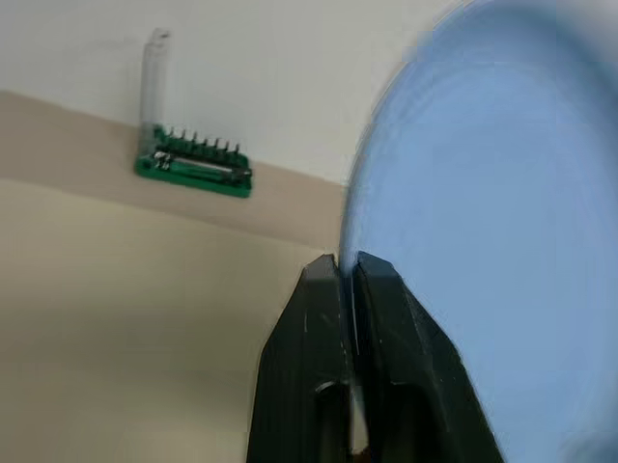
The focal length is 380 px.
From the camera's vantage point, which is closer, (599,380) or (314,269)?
(314,269)

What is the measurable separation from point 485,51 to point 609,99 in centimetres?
7.8

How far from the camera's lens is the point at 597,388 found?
166 millimetres

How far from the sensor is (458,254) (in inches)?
5.33

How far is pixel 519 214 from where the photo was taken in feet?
0.50

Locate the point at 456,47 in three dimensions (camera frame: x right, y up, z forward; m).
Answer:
(0.050, 0.064, 0.129)

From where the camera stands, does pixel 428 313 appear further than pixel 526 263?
No

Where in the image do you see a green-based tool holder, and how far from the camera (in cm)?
(194, 169), 54.2 cm

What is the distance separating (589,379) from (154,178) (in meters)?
0.50

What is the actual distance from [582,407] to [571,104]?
0.13 m

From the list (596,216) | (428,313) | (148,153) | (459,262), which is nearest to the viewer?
(428,313)

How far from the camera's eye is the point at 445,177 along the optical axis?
13.3 centimetres

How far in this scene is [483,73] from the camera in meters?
0.14

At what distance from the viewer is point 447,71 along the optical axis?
12.9cm

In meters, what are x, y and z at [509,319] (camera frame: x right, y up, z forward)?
(0.079, -0.034, 0.149)

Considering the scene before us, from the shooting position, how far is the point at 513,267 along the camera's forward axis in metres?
0.15

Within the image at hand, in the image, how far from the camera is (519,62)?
0.477ft

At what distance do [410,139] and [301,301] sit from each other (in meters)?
0.07
